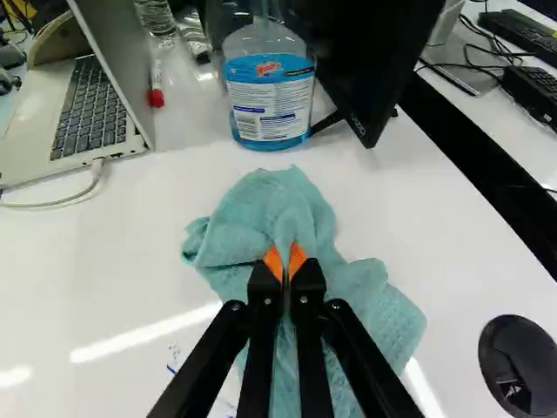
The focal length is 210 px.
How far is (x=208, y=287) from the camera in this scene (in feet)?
0.692

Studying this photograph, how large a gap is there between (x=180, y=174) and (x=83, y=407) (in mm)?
244

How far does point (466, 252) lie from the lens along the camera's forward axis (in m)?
0.230

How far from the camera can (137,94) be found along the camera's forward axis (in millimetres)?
272

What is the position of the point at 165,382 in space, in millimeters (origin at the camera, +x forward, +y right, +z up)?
(174, -103, -142)

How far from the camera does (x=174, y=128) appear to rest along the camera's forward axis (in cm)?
31.8

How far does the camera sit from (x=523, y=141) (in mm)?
303

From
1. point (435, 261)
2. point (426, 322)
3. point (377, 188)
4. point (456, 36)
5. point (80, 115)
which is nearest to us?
point (426, 322)

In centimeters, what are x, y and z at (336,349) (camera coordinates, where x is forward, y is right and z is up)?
(11.6, 2.8, -7.4)

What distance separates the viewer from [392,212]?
0.253m

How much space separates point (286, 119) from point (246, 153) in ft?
0.250

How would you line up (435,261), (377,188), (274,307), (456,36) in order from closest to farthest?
(274,307), (435,261), (377,188), (456,36)

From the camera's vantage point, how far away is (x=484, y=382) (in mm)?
175

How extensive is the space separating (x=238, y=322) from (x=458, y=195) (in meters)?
0.301

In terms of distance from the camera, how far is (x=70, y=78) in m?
0.352

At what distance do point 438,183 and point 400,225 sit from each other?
0.090 meters

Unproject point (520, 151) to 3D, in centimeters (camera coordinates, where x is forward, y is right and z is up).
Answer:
(29.4, 34.2, 9.4)

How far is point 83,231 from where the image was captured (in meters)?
0.236

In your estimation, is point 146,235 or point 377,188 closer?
point 146,235

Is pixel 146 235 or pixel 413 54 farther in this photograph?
pixel 146 235

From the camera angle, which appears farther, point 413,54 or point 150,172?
point 150,172

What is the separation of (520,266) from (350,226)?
190 mm

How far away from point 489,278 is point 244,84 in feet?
1.076
